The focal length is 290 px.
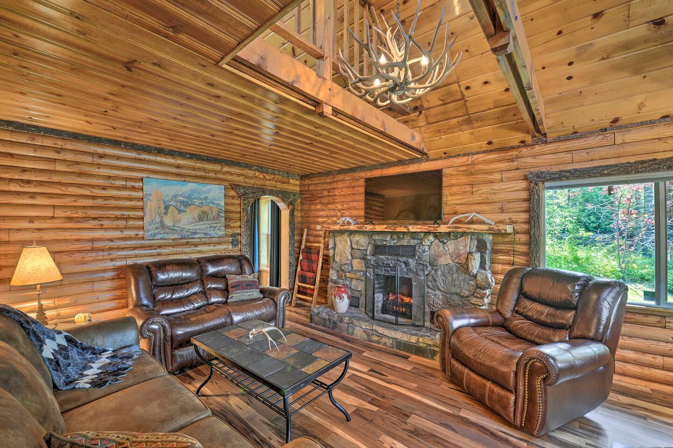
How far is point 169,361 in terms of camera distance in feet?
9.00

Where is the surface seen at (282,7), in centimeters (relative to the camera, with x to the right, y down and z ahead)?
(-24, -95, 127)

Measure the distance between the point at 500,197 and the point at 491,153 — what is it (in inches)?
22.3

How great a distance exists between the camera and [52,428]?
1.05 metres

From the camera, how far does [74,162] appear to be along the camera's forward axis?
10.6 ft

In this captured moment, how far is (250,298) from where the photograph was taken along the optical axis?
3756mm

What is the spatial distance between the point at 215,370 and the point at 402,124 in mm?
3173

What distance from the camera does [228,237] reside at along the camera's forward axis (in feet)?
15.3

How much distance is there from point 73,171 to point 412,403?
418 centimetres

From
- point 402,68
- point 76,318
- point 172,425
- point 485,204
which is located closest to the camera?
point 172,425

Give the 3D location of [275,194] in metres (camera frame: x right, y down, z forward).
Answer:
(-1.13, -0.55, 5.33)

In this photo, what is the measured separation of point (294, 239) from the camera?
18.7 feet

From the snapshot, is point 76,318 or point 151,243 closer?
point 76,318

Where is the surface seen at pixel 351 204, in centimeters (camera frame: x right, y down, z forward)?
(26, -34, 505)

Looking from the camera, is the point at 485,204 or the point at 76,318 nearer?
the point at 76,318

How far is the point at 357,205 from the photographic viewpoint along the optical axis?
16.3 feet

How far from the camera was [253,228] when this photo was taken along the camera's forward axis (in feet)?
21.7

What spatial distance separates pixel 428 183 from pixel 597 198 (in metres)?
1.82

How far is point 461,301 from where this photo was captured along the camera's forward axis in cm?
351

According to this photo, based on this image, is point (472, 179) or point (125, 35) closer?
point (125, 35)

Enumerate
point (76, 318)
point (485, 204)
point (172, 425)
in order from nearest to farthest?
point (172, 425) → point (76, 318) → point (485, 204)

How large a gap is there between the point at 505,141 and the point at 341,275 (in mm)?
2893

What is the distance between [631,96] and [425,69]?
2123 millimetres
